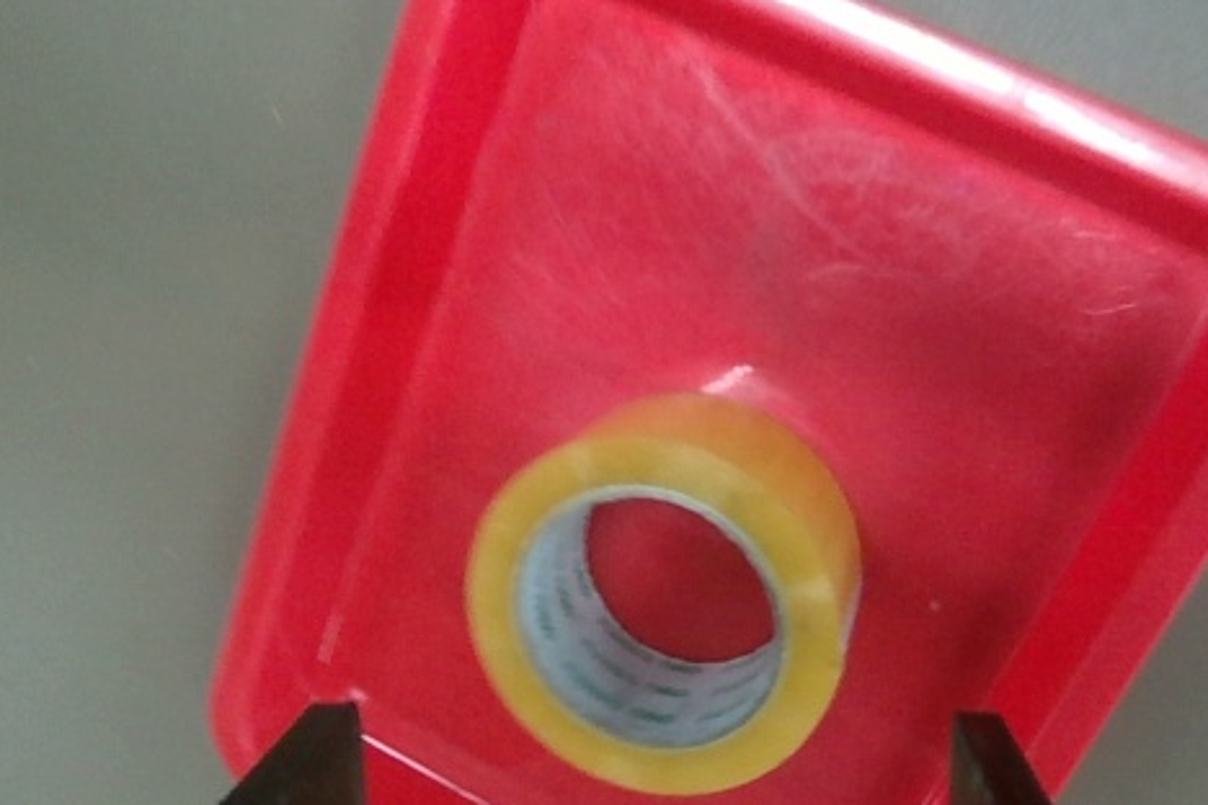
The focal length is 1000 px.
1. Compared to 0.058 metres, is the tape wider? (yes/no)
yes
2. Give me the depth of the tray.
Roughly 0.291 metres.
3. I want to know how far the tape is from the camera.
Around 0.269 metres.
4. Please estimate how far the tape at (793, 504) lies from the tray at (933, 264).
About 0.082 metres.
